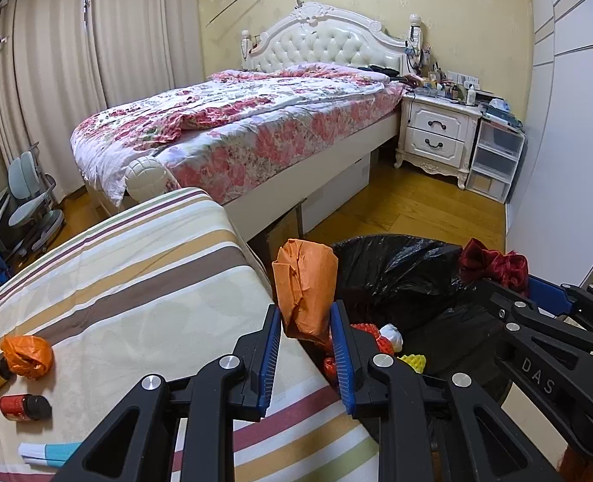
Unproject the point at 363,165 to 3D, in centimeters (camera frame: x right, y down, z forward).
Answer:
(37.5, -43.1, 140.7)

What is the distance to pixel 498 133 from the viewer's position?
1.18 metres

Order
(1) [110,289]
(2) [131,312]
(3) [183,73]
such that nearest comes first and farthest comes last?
1. (2) [131,312]
2. (1) [110,289]
3. (3) [183,73]

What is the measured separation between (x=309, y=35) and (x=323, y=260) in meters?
2.50

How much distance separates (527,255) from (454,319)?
2.531 feet

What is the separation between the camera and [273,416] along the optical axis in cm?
12.4

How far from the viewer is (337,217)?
4.357ft

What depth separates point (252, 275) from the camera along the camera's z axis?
0.696ft

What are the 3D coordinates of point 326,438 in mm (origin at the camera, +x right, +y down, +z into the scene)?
(16, 108, 112)

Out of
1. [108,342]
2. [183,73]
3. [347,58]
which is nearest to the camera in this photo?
[108,342]

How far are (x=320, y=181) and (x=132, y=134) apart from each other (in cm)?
75.3

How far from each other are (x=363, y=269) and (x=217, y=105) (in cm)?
77.0

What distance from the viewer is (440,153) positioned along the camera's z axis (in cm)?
146.3

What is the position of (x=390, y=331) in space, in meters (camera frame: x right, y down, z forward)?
(0.127, 0.122, 0.323)

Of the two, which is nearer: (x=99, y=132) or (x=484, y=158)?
(x=99, y=132)

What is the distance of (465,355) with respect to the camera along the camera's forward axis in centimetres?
25.1

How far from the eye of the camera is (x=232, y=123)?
2.207 ft

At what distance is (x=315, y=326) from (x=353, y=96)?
1190mm

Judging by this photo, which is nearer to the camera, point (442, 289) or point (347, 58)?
point (442, 289)

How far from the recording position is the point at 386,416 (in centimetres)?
6.0

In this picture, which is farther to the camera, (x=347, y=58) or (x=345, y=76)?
(x=347, y=58)

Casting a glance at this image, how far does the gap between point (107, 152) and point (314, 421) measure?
0.72 m

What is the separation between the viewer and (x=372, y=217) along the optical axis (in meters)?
1.32
